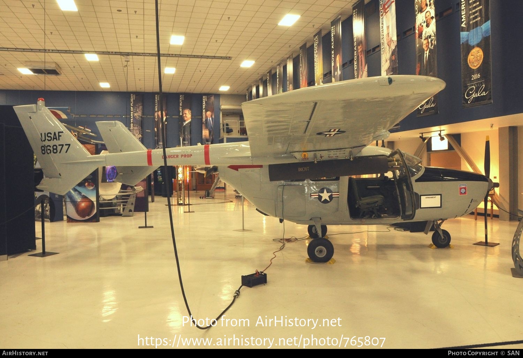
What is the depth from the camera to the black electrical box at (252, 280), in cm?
470.3
